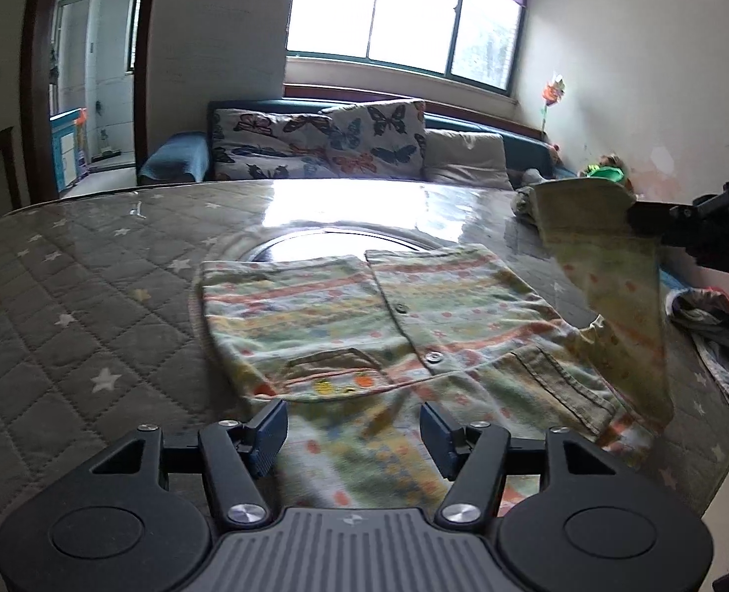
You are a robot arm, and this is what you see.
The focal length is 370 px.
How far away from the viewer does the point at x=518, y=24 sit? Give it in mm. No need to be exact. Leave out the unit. 2430
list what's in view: A patterned buttoned garment, a star-print quilted cover, black grippers, cushions, a blue seat, a window, a doorway, an orange flower-like decoration and some striped cloth at the right edge.
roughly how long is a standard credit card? About 8.6 cm
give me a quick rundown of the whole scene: A multicoloured striped and patterned garment with buttons is lying on a dark quilted surface with white stars, with black gripper jaws in front of it. Another black gripper at the right is holding up part of the garment. Behind are cushions on a blue seat below a bright window, and a doorway on the left.
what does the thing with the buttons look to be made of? It looks like a soft, thin woven fabric.
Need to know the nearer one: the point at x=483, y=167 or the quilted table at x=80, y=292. quilted table at x=80, y=292
